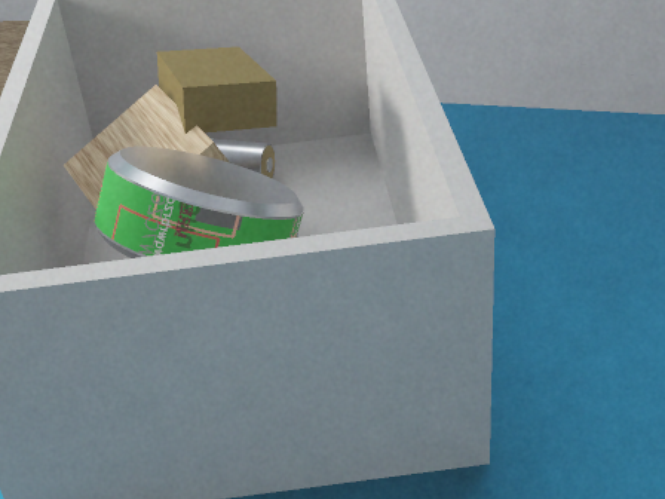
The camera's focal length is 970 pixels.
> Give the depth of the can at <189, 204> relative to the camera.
15 in
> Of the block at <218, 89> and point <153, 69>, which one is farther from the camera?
Point <153, 69>
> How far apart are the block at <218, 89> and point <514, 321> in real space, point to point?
7 in
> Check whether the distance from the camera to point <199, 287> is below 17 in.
Yep
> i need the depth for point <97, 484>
15 in
